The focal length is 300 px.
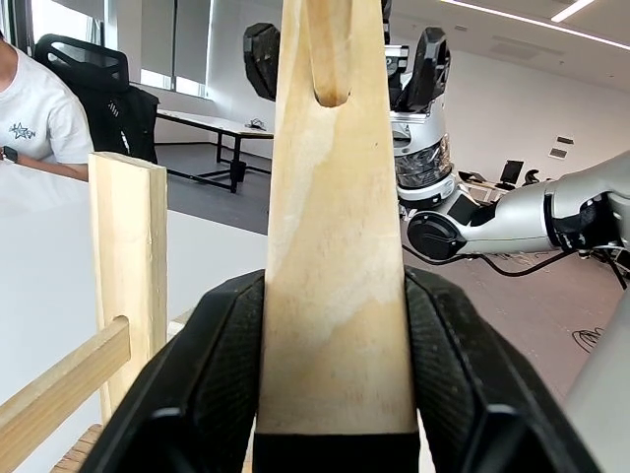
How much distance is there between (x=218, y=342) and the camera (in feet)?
0.197

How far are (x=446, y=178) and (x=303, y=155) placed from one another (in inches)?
11.37

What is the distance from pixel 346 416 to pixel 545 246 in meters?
0.311

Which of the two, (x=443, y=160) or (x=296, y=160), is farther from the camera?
(x=443, y=160)

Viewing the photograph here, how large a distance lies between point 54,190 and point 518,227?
0.953 m

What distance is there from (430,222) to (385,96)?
27.8cm

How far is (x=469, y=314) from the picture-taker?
0.065 m

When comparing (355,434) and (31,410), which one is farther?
(31,410)

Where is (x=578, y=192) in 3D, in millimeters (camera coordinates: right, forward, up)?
(228, 268, 57)

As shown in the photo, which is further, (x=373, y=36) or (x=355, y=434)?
(x=373, y=36)

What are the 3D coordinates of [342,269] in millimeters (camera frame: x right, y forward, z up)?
(5, 82, -4)

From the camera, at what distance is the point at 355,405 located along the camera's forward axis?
0.239 feet

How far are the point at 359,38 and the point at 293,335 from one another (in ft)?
0.325

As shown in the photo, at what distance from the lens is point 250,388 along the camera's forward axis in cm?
7.2

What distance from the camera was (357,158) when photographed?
9.1 cm

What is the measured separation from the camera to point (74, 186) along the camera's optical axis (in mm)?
761

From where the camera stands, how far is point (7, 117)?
83.0 centimetres

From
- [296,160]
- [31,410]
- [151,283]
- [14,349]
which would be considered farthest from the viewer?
[14,349]

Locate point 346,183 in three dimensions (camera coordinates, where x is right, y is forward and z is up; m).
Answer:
(0.007, 0.089, 0.022)

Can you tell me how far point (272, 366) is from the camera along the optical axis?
2.99 inches

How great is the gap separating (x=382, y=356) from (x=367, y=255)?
2.7cm

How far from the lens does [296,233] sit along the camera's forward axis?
0.283 feet

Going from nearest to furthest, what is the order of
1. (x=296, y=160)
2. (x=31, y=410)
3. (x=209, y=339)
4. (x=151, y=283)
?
(x=209, y=339)
(x=296, y=160)
(x=31, y=410)
(x=151, y=283)
